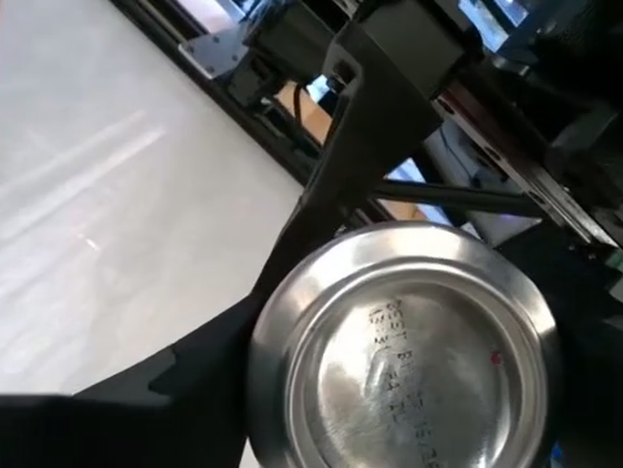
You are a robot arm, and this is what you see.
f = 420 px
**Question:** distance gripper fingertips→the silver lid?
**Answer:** 1 inch.

